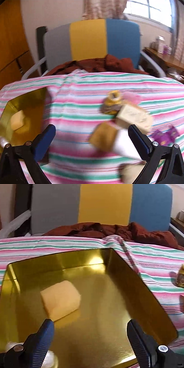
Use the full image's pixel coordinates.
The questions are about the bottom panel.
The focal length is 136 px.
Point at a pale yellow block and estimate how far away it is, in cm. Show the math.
Location: (61, 299)
Endpoints: (53, 284), (68, 315)
Span in the image = √((68 − 53)² + (315 − 284)²) = 34 px
Actual span ≈ 6.4 cm
Distance from the camera = focal length × actual span / span in the image = 136 × 6.4 / 34 = 25.6 cm
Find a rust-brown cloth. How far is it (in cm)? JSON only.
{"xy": [115, 230], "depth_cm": 87.9}
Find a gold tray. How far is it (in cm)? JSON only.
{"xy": [148, 298], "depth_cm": 24.5}
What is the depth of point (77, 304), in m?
0.256
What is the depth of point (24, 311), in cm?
25.0
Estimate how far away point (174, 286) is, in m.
0.352
